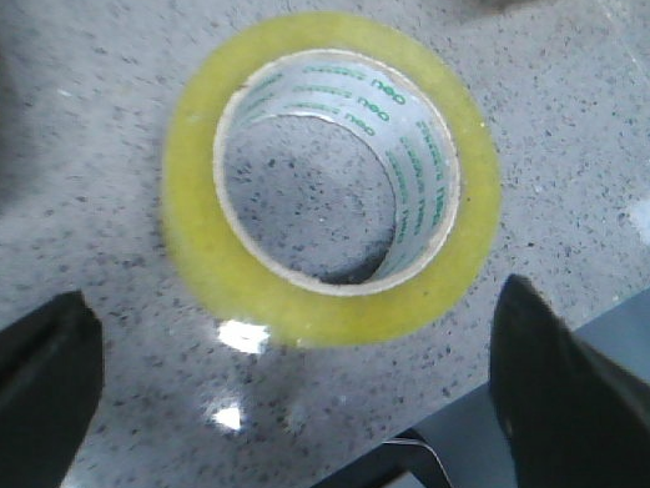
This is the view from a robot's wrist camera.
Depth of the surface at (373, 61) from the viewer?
20.5 centimetres.
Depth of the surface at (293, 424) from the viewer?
21.7 centimetres.
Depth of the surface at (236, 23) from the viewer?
24.5 centimetres.
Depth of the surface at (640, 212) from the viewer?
27.9 centimetres.
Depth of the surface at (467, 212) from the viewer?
20.1 centimetres.
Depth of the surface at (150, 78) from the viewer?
23.0 centimetres.
